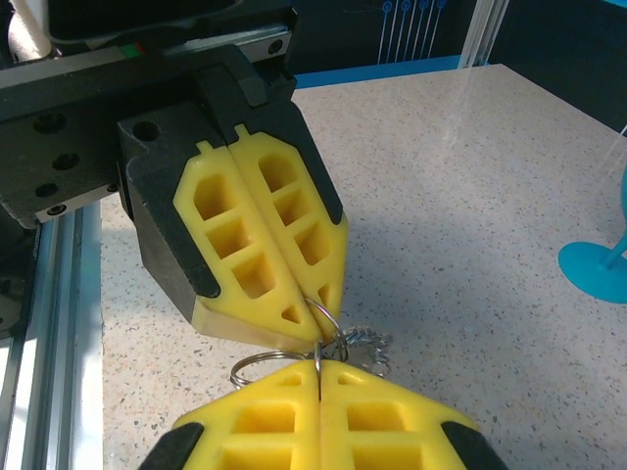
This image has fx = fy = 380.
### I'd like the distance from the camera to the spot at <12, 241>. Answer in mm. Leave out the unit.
328

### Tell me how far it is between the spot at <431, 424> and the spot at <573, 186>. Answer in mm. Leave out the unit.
506

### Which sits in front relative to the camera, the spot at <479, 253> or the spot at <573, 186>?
spot at <479, 253>

